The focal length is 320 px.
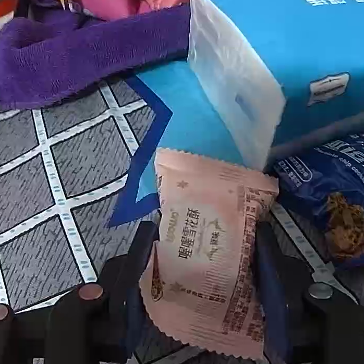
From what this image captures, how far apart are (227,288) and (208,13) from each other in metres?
0.111

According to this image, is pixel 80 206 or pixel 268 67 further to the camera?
pixel 80 206

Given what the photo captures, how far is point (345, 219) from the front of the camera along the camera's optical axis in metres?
0.114

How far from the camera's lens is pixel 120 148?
0.494 ft

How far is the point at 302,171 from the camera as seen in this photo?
12.7 cm

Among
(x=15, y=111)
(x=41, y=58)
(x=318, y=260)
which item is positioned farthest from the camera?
(x=15, y=111)

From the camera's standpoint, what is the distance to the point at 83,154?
0.151 meters

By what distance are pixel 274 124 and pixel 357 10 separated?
72 millimetres

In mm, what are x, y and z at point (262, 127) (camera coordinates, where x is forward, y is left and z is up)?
(116, -30, 20)

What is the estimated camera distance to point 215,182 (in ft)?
0.398

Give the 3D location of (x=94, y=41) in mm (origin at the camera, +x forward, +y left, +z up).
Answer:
(147, 46, 70)

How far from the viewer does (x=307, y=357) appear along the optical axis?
66 mm

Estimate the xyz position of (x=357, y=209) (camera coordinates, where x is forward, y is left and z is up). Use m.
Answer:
(0.113, -0.069, -0.012)

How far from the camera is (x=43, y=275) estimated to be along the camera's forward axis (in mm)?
121

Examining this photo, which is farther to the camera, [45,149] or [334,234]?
[45,149]

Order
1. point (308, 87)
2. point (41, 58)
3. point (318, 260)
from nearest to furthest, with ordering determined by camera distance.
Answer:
point (308, 87)
point (318, 260)
point (41, 58)

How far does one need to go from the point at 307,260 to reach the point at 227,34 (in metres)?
0.096

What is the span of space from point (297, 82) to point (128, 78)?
0.110 m

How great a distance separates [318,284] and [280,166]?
63mm

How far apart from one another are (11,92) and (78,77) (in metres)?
0.044

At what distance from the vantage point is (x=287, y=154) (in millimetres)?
128

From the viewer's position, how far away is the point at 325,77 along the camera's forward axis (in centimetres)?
9.6

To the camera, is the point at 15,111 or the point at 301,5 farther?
the point at 15,111
